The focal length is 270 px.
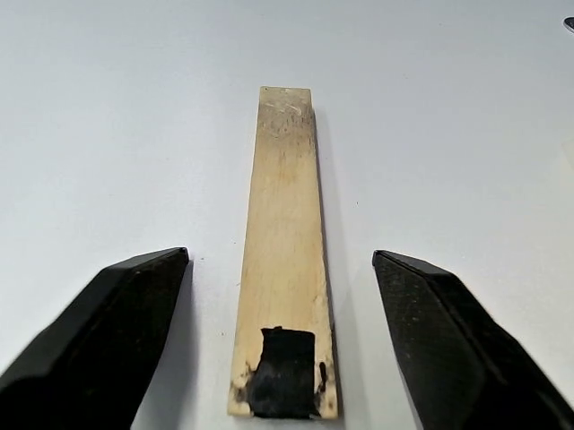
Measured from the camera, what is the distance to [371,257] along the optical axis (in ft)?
0.34

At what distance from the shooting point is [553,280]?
0.10 meters

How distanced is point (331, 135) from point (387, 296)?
0.09 m

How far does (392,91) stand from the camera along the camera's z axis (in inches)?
6.34

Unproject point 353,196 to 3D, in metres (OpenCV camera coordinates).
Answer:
(0.030, -0.017, 0.120)

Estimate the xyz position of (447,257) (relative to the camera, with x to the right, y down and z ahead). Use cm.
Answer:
(6.3, 0.9, 10.7)

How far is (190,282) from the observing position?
97 mm

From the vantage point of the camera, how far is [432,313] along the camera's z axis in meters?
0.06

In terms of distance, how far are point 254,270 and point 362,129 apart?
0.335 ft

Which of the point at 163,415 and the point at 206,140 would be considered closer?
the point at 163,415

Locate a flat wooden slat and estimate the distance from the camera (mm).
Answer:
(284, 260), 87 mm

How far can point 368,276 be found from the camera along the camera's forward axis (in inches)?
3.91

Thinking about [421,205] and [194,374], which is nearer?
[194,374]

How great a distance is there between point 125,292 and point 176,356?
0.03 meters

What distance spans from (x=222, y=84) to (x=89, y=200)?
95 mm

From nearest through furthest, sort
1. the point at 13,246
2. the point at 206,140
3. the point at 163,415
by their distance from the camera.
1. the point at 163,415
2. the point at 13,246
3. the point at 206,140

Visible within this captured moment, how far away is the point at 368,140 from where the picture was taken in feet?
0.46

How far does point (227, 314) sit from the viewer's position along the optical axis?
9.1cm
